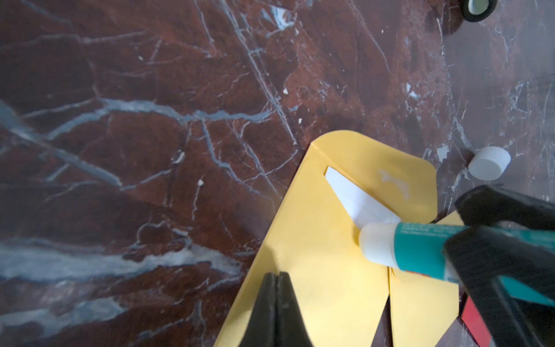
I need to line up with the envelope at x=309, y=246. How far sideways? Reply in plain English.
About 0.02 metres right, I think.
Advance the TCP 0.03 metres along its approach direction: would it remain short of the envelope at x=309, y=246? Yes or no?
No
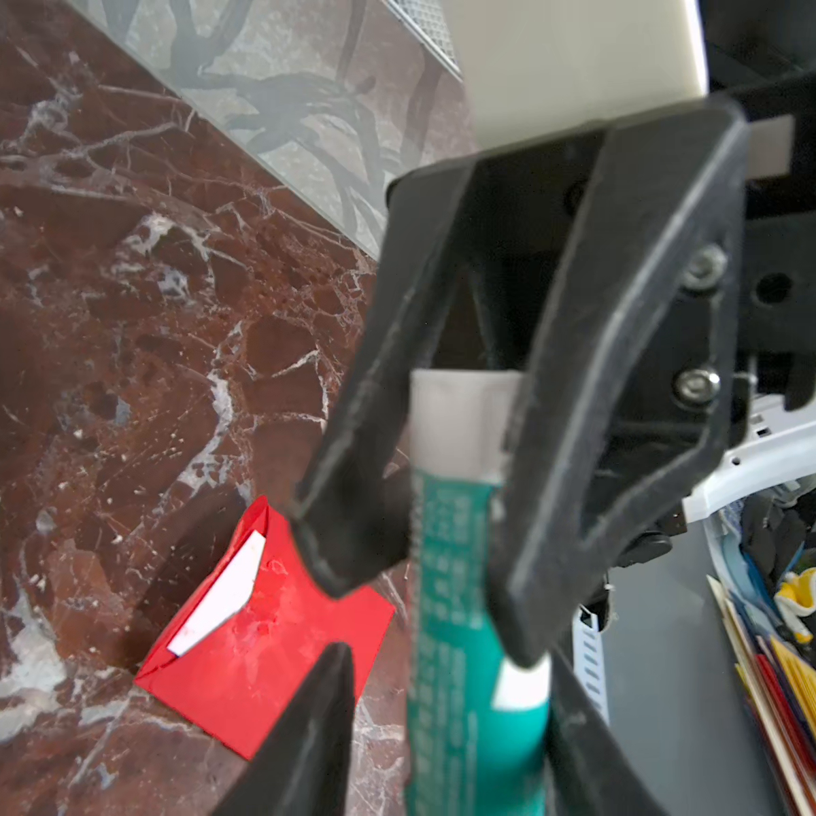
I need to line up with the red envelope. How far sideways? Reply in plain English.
About 0.11 metres left, I think.
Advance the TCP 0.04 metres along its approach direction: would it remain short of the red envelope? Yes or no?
Yes
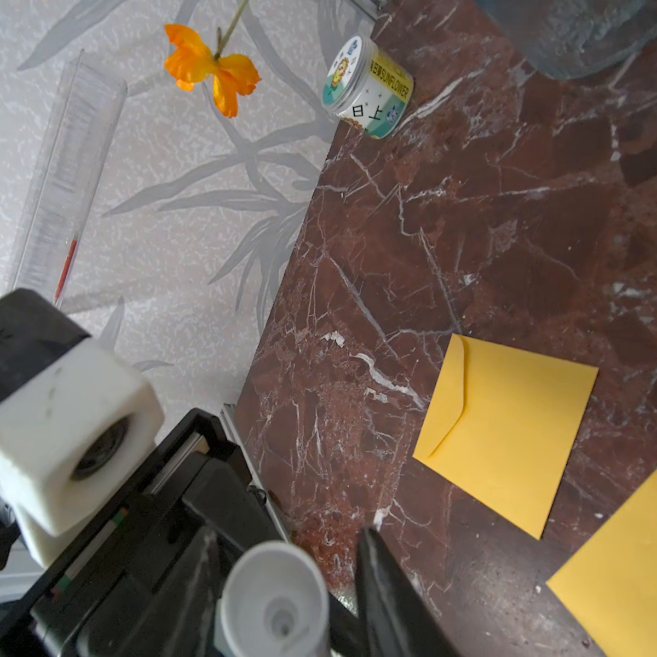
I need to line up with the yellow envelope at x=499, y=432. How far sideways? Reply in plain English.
About 0.16 metres right, I think.
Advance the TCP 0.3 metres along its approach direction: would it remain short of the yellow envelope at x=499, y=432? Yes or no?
No
